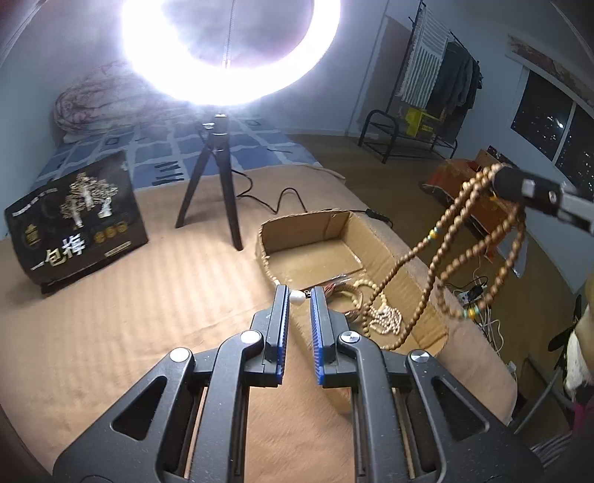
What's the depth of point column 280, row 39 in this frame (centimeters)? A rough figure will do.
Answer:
20
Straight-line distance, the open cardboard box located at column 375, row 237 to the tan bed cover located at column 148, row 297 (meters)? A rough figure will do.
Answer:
0.34
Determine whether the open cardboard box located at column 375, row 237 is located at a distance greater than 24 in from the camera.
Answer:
No
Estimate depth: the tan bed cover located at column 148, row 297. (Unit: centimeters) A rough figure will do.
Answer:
26
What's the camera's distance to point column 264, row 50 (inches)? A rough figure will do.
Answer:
8
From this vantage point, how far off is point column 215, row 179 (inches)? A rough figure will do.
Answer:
19
